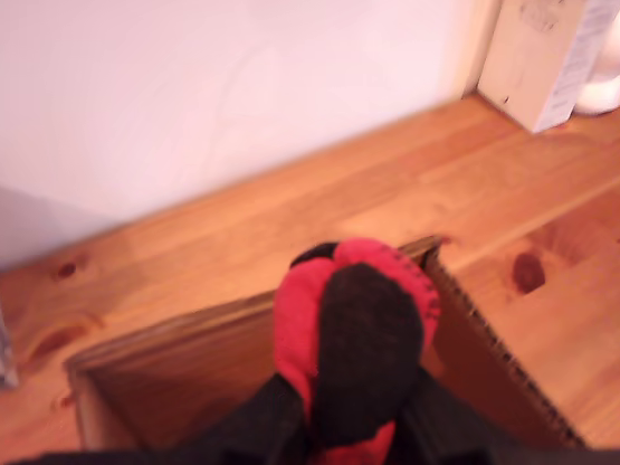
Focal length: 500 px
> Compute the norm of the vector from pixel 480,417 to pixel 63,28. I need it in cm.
Best guess: 34.6 cm.
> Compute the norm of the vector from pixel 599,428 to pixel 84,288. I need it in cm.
Best guess: 39.7 cm.
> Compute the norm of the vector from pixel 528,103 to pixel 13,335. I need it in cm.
Best guess: 52.7 cm.
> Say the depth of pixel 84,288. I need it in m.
Depth: 0.419 m.
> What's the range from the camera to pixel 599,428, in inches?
The depth is 13.0 in.
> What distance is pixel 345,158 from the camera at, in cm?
Looks like 51.5 cm.
